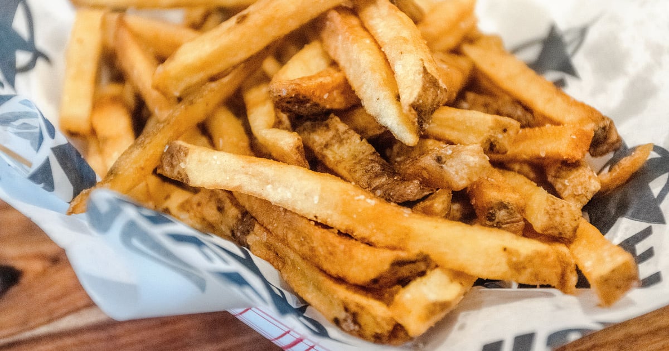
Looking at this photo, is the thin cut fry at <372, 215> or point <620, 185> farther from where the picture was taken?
Point <620, 185>
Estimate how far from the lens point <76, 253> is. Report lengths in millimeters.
Approximately 152 mm
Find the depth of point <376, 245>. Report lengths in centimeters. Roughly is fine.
Approximately 13 cm
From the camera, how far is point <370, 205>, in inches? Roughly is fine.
Approximately 5 in
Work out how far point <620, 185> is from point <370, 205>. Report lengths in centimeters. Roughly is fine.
Approximately 8 cm
